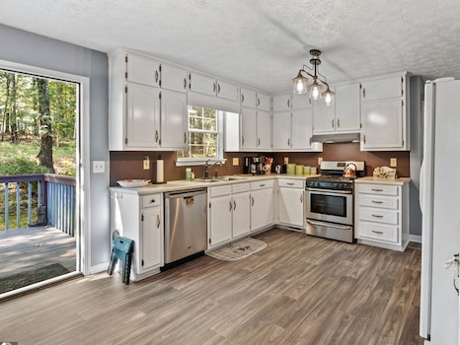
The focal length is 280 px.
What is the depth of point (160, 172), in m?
3.484
